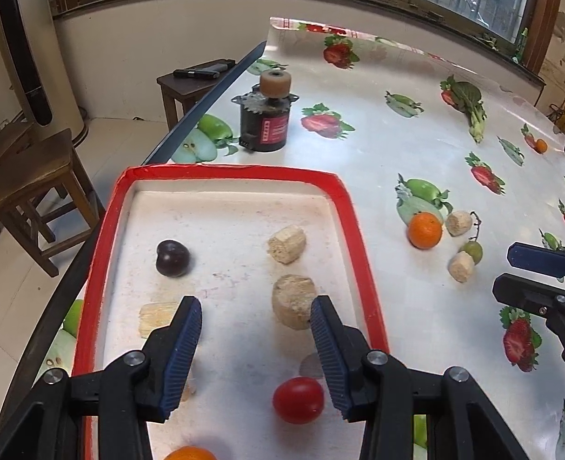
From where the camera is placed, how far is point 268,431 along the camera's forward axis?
15.6cm

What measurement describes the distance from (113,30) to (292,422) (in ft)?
6.04

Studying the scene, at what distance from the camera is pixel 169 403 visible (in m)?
0.07

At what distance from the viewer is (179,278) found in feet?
0.69

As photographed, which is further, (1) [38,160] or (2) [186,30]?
(2) [186,30]

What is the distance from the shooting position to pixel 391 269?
9.82 inches

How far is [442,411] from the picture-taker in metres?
0.06

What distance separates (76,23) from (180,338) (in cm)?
198.5

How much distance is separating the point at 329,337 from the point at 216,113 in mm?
320

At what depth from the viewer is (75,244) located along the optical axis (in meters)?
0.94

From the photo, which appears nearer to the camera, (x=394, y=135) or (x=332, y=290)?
(x=332, y=290)

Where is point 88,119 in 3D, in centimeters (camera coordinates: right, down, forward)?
(-141.7, -82.8, 164.6)

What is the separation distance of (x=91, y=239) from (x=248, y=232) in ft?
0.49

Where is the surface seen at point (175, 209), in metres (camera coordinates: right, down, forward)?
(-0.096, -0.018, 0.246)

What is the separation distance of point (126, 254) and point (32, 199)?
1376 millimetres

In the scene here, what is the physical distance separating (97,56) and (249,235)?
71.90 inches

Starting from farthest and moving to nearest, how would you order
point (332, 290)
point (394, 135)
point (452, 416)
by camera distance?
1. point (394, 135)
2. point (332, 290)
3. point (452, 416)

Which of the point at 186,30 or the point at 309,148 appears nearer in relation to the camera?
the point at 309,148

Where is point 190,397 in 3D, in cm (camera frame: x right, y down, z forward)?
(-5.9, 11.3, 16.1)

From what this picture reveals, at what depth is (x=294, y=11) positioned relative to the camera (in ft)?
3.31

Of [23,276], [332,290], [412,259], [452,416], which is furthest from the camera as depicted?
[23,276]

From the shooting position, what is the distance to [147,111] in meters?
1.58

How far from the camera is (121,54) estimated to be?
1245 millimetres
